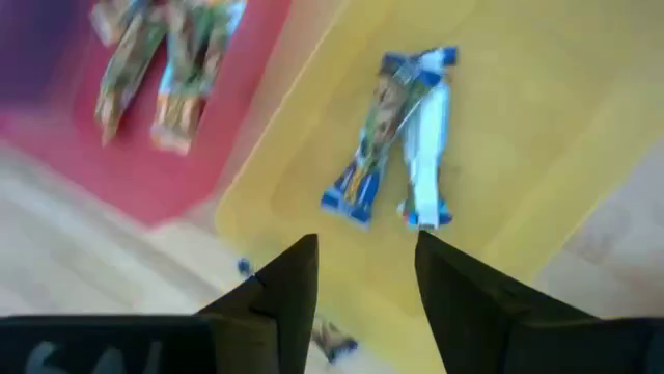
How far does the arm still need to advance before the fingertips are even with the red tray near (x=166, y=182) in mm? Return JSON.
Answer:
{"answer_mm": 186}
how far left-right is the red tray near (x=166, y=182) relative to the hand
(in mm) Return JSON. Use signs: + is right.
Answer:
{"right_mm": -161}
